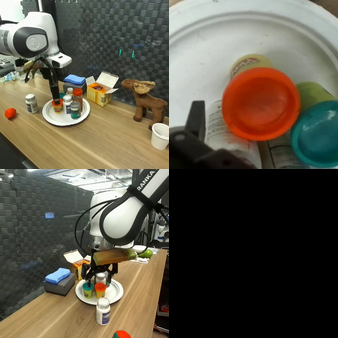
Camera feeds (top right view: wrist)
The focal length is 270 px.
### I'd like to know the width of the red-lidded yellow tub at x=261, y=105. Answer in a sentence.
The estimated width of the red-lidded yellow tub at x=261, y=105 is 5.0 centimetres.

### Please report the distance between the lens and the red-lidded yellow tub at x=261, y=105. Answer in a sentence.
From the lens, the red-lidded yellow tub at x=261, y=105 is about 17.3 centimetres away.

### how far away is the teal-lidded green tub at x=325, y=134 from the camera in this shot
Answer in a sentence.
The camera sees the teal-lidded green tub at x=325, y=134 at a depth of 18.2 centimetres.

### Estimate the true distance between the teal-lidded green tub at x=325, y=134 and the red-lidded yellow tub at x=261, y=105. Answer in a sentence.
The vector from the teal-lidded green tub at x=325, y=134 to the red-lidded yellow tub at x=261, y=105 has a length of 5.0 centimetres.

